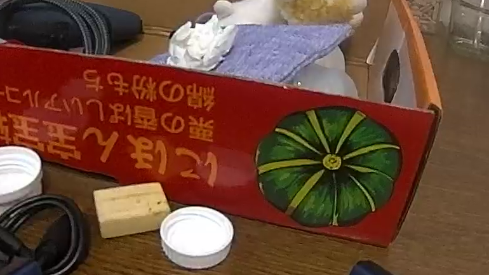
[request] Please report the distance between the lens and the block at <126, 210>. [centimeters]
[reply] Estimated at 20.3 cm.
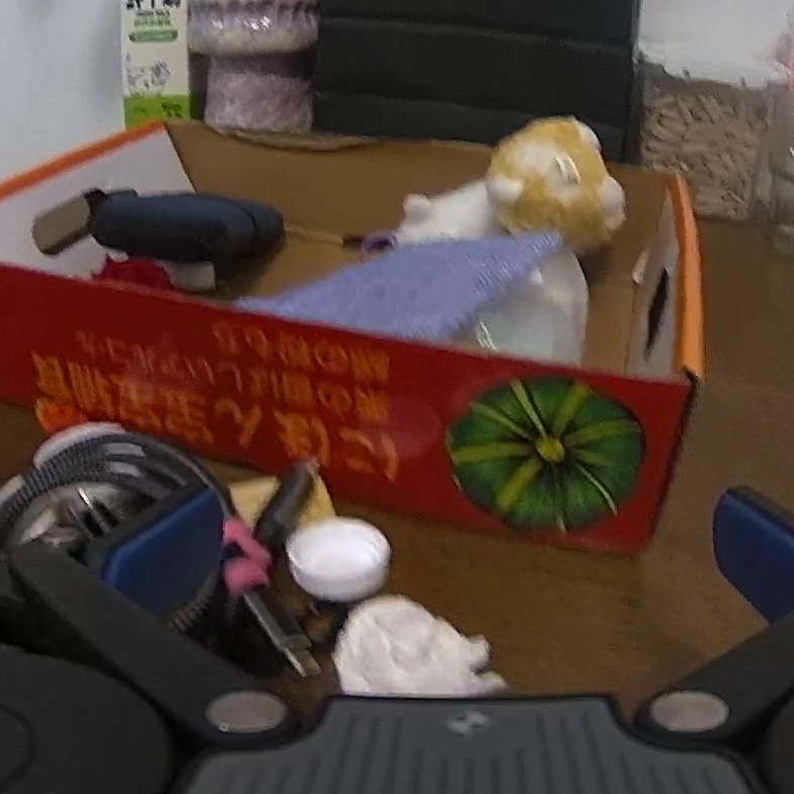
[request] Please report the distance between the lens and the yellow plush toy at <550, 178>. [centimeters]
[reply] Estimated at 32.1 cm.
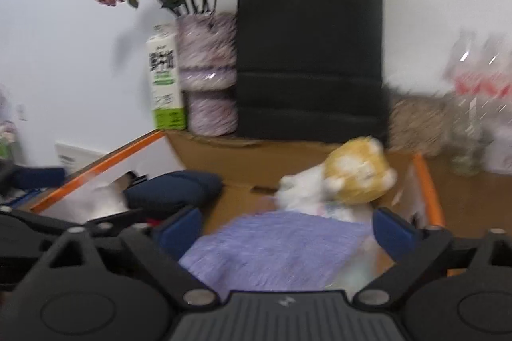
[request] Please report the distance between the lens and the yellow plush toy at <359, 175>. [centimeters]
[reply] Estimated at 23.1 cm.
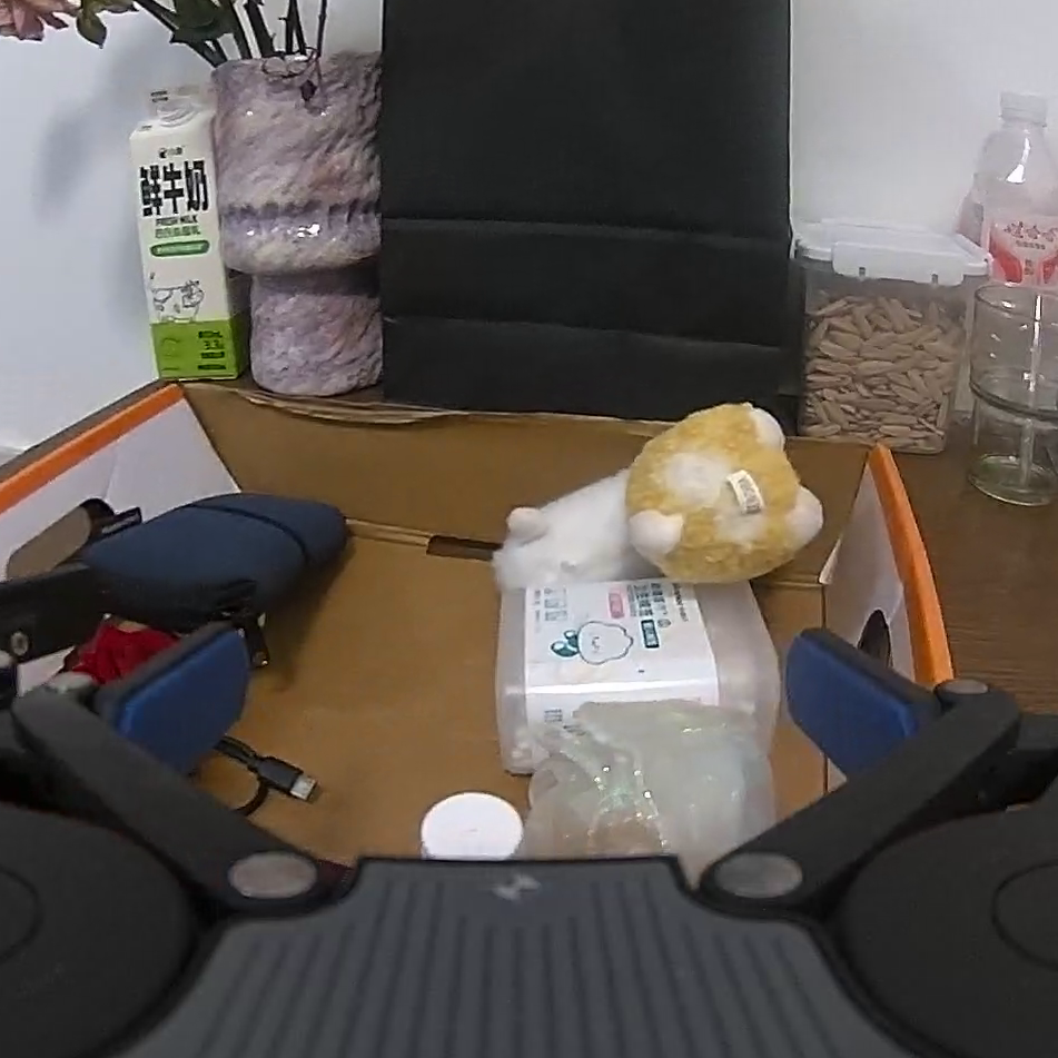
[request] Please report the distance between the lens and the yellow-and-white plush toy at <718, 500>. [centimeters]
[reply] Estimated at 23.6 cm.
